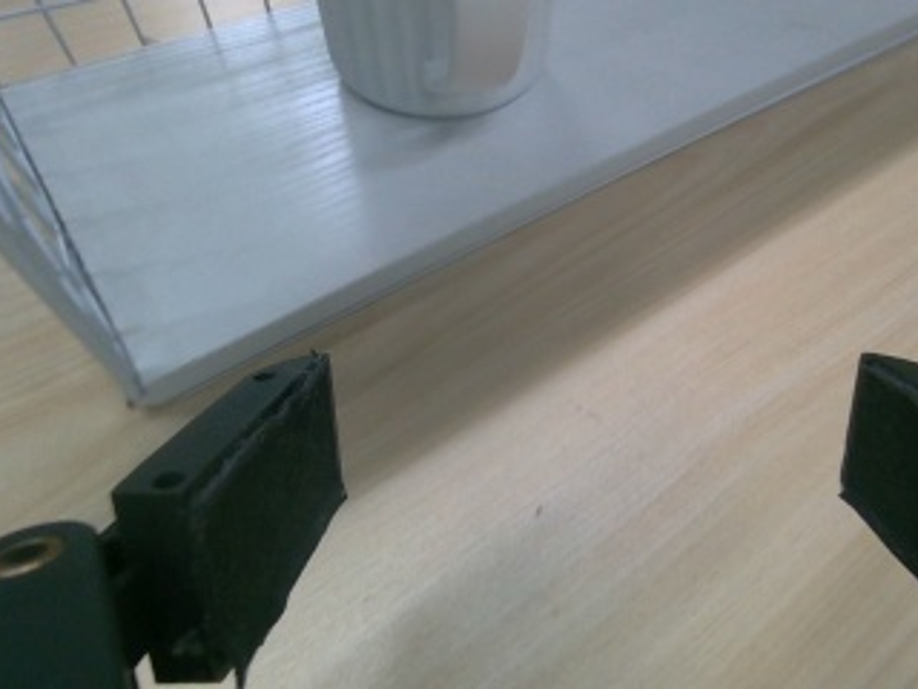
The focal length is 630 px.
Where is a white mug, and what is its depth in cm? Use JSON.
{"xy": [437, 58], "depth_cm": 20.0}
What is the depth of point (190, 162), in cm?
20.1
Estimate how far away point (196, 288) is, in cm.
17.1
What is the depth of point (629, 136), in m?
0.22
